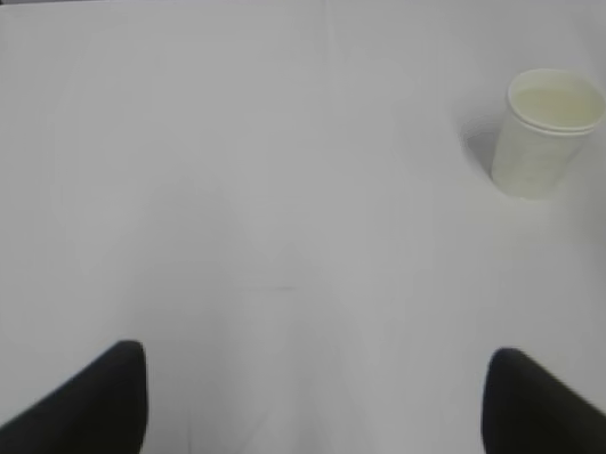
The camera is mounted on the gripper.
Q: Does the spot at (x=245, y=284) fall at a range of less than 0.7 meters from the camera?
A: Yep.
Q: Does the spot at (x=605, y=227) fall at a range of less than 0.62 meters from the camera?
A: Yep.
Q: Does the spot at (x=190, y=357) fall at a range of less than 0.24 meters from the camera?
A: Nope.
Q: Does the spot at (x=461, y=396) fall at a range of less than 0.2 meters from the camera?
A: Nope.
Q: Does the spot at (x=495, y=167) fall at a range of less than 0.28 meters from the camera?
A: Nope.
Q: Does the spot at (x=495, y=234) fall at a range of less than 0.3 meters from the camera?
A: Nope.
